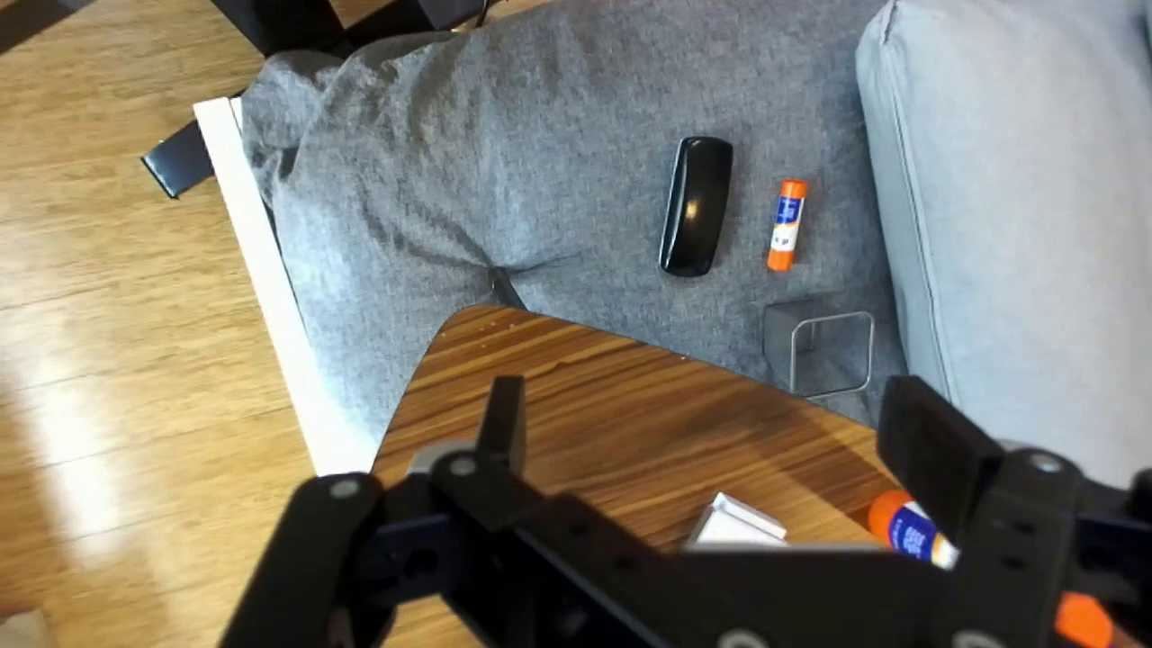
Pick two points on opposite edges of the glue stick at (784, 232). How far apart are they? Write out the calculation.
Actual size ≈ 10.7 cm
Edge pixels: (777, 270), (796, 179)
Size in the image = √((796 − 777)² + (270 − 179)²) = 93 px
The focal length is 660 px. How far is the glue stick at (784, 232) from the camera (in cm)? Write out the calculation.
Distance from the camera = focal length × actual size ÷ size in the image = 660 × 10.7 ÷ 93 = 75.9 cm
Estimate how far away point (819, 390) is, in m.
0.803
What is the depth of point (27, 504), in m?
1.136
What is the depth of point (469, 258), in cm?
76.1
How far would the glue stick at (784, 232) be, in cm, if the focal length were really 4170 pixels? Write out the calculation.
Distance from the camera = focal length × actual size ÷ size in the image = 4170 × 10.7 ÷ 93 = 479.8 cm
